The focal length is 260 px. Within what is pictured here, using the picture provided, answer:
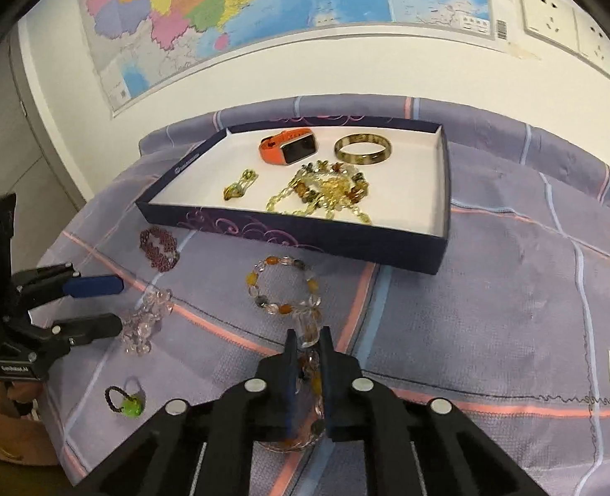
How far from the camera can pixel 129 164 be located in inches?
27.14

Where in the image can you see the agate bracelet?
(282, 283)

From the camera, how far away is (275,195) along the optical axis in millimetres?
220

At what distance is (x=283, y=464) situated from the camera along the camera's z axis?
8.4 centimetres

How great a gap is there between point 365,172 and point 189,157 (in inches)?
8.81

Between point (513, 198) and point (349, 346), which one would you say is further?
point (513, 198)

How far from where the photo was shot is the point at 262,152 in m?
0.268

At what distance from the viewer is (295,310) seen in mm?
141

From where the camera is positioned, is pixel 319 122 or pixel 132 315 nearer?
pixel 132 315

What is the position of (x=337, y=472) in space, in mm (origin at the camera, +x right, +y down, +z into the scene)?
(14, 96, 78)

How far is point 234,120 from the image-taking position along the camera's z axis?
0.402m

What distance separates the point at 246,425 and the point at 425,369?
0.090 meters

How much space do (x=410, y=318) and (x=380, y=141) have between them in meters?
0.209

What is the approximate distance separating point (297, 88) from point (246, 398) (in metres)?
0.407

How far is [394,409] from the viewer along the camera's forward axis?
0.059 meters

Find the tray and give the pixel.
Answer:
(442, 186)

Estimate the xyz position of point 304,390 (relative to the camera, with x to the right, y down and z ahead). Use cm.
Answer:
(0.0, 6.8, 10.9)

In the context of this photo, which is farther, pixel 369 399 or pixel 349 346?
pixel 349 346

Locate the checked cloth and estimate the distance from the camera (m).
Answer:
(492, 298), 0.119 m

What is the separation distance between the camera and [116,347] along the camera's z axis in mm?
146
